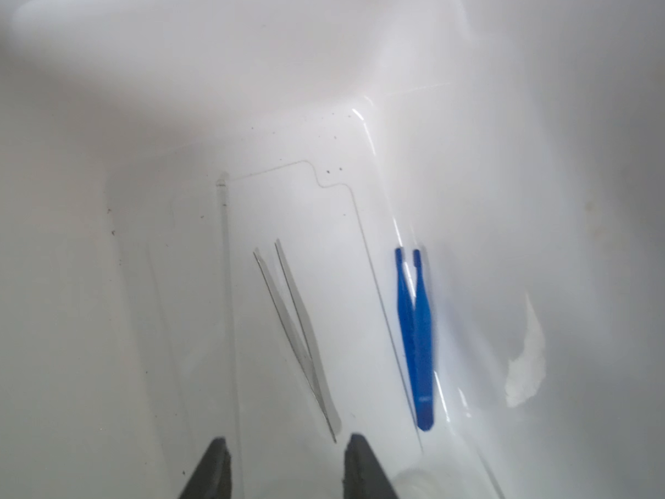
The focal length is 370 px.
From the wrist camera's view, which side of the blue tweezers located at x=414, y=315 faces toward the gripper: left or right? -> left
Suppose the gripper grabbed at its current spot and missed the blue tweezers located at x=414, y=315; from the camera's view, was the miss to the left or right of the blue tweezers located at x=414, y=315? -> left
